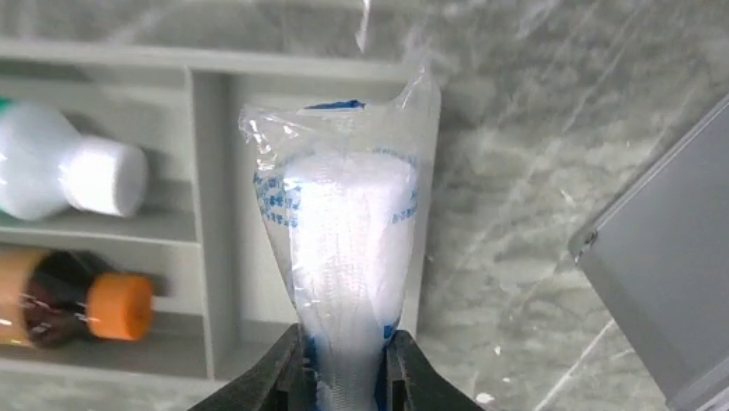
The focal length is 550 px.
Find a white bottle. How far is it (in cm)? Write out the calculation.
Position in the image: (10, 157)
Opposite edges: (18, 217), (36, 105)
Apparent size = √((36 − 18)² + (217 − 105)²) = 113 px
Physical size ≈ 4.3 cm
Depth = focal length × physical size ÷ apparent size = 550 × 4.3 ÷ 113 = 20.9 cm
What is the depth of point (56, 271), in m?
0.233
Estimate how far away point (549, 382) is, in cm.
27.2
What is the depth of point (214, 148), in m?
0.220
